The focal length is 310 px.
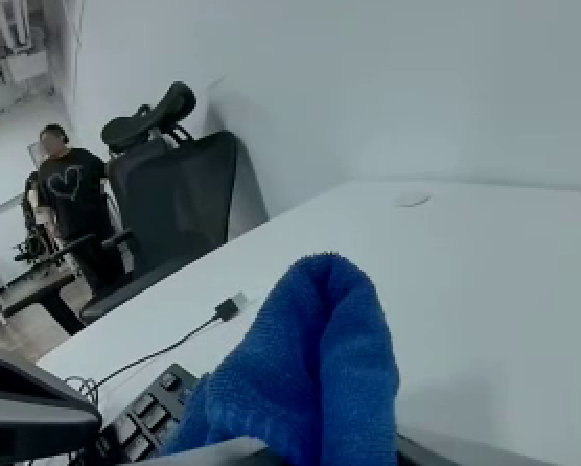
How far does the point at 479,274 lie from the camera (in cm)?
22.6

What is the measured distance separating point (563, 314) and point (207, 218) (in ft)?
2.978

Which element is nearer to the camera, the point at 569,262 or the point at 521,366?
the point at 521,366

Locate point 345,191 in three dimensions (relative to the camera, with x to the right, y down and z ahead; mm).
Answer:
(100, -77, 573)

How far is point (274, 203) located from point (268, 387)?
0.808 meters

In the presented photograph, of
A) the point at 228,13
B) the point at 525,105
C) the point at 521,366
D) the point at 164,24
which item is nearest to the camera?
the point at 521,366

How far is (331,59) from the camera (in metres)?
0.541

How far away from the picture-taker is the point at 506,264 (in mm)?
224

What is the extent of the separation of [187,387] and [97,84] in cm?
251.0

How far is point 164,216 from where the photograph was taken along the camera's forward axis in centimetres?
105.1

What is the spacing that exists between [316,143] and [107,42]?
1.612 m

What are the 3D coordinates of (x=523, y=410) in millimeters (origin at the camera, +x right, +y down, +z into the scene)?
(113, 88, 115)

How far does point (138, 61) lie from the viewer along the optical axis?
1286mm

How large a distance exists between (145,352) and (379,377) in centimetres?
27.5

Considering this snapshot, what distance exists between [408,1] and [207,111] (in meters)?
0.720

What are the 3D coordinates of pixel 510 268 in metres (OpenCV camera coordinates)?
(0.179, 0.027, 0.218)

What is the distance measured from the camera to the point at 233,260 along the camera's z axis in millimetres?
438

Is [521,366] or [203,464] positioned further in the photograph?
[521,366]

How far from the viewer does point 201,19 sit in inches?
31.71

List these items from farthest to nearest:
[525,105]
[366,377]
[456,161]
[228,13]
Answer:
[228,13] → [456,161] → [525,105] → [366,377]

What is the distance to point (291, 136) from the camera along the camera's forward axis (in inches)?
28.26

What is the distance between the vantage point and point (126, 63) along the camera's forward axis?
1.428 meters
